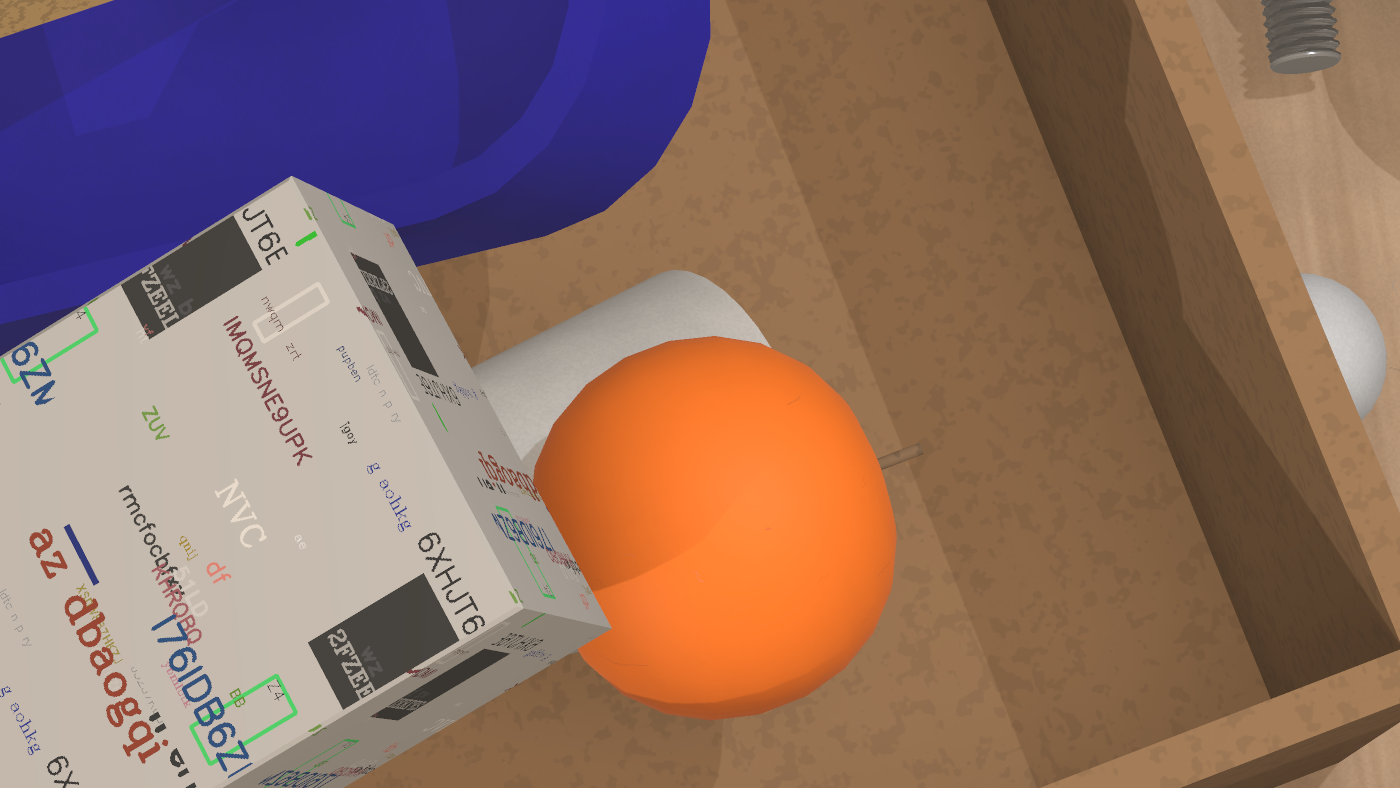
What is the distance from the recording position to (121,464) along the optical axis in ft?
2.604

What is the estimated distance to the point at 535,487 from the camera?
2.746 feet

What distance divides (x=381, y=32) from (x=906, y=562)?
0.608 feet

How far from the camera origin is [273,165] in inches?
35.95

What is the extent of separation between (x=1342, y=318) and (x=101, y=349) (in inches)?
12.08

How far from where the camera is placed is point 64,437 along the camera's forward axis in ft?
2.615

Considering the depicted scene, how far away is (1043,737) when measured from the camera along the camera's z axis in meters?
0.989

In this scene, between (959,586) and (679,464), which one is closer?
(679,464)

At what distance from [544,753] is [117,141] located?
0.172 metres

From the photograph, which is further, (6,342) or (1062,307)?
(1062,307)

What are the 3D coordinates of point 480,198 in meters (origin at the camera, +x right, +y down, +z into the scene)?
(-0.042, -0.038, 0.842)

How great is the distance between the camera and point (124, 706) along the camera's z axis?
78.8 centimetres

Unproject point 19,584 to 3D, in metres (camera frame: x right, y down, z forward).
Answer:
(-0.124, 0.035, 0.796)

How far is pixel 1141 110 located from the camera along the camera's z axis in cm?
88.2

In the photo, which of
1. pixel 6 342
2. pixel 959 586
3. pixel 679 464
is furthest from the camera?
pixel 959 586

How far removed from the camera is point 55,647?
31.21 inches

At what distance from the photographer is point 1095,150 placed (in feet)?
3.121

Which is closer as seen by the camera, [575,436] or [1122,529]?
[575,436]

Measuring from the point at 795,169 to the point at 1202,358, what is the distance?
134mm

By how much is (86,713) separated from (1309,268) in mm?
347

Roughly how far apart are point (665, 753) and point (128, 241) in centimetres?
17.2

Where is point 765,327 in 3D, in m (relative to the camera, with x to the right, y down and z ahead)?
(0.015, -0.015, 1.006)

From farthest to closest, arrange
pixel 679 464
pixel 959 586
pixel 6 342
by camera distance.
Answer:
pixel 959 586 > pixel 6 342 > pixel 679 464
